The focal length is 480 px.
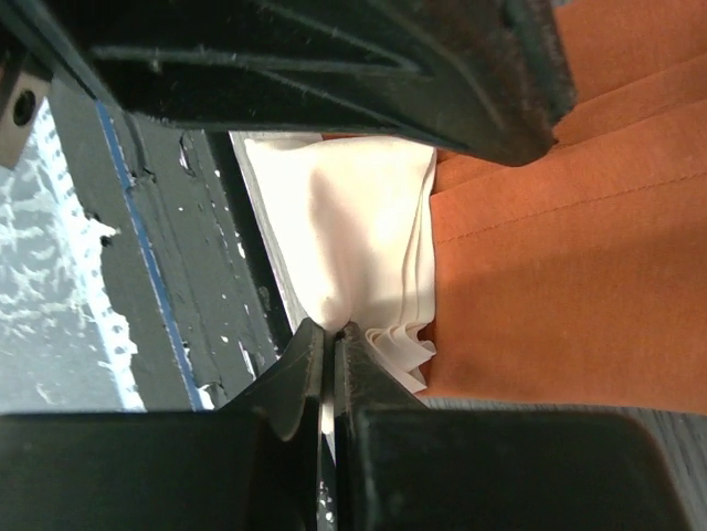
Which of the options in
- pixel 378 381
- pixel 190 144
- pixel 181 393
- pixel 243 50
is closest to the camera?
pixel 243 50

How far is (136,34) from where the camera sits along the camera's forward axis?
2.48 inches

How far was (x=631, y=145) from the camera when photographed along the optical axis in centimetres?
10.9

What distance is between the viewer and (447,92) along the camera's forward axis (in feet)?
0.248

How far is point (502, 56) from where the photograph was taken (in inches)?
2.67

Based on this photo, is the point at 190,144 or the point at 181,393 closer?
the point at 190,144

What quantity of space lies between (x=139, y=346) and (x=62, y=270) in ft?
0.251

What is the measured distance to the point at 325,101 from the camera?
0.089 metres

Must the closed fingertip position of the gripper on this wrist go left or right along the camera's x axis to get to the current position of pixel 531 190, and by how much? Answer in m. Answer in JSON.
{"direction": "right", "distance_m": 0.053}

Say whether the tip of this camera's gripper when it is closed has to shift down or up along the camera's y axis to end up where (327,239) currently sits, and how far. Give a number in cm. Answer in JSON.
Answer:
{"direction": "up", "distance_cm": 2.7}

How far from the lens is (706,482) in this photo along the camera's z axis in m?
0.118

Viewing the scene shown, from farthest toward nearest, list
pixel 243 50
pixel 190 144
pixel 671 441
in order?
pixel 190 144 → pixel 671 441 → pixel 243 50

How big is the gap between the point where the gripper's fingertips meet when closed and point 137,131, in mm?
136

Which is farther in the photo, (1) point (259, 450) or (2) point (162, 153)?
(2) point (162, 153)

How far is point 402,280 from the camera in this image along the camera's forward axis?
0.142 m

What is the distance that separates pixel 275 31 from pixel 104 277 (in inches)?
8.50

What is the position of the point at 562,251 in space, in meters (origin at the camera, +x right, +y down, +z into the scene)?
(0.052, -0.003, 0.119)

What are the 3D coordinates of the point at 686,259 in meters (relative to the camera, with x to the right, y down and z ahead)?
(0.072, -0.001, 0.105)

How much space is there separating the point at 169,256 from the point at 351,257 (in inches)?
4.44

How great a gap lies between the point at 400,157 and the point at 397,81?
0.060m

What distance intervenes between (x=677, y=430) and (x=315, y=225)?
10.6 cm

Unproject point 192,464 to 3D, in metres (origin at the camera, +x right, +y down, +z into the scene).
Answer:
(-0.011, 0.013, 0.031)

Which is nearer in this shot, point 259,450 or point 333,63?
point 259,450

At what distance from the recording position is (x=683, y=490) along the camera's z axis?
0.397 ft

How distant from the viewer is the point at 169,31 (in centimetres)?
6.4

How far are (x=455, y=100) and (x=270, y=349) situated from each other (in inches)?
5.43

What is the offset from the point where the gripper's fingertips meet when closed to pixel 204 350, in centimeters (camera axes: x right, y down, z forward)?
(-5.9, 1.8, 6.4)
